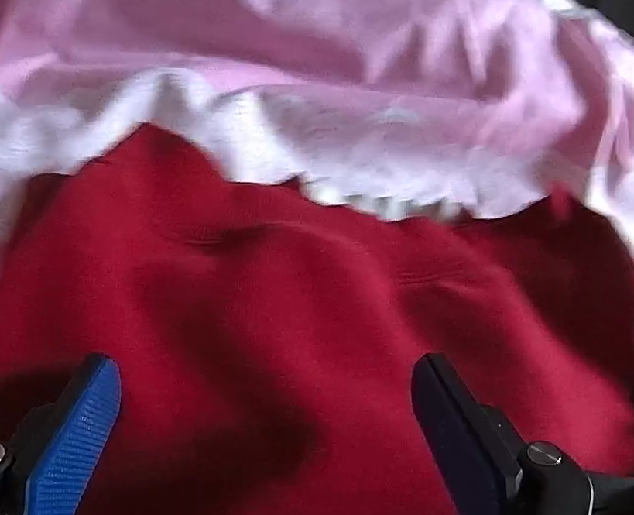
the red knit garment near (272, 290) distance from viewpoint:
16.2 cm.
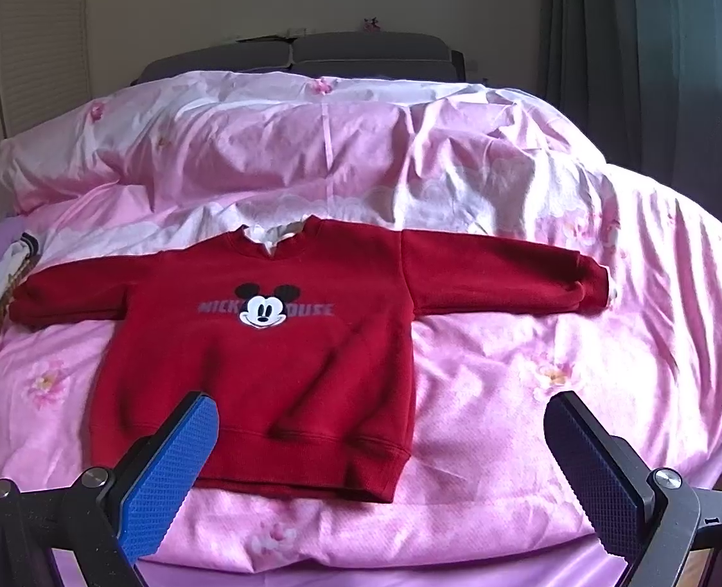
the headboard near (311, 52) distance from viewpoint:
183.7 cm.
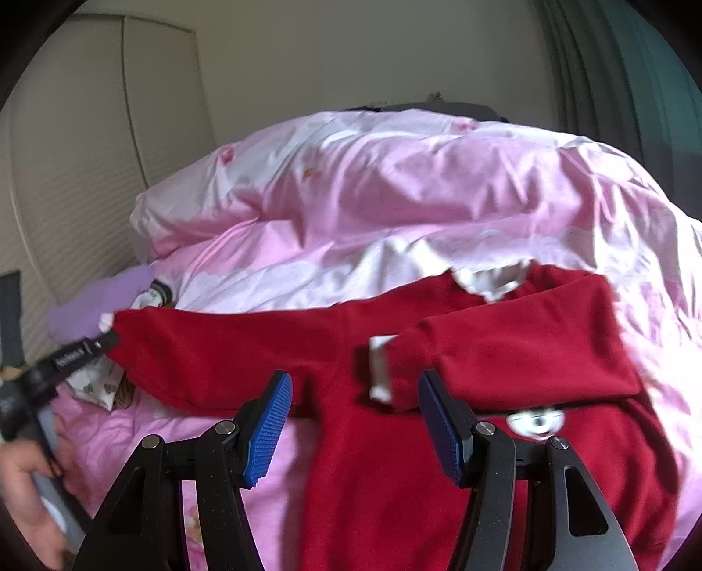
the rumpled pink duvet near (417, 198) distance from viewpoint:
39.8 cm.
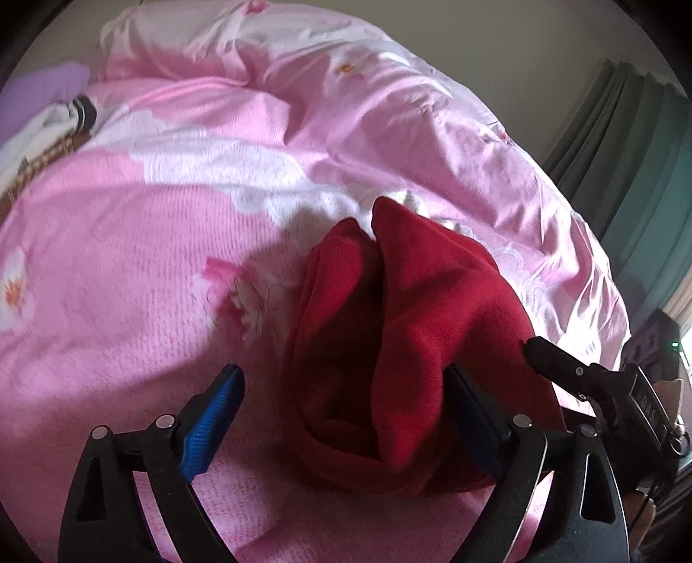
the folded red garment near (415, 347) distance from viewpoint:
9.7 cm.
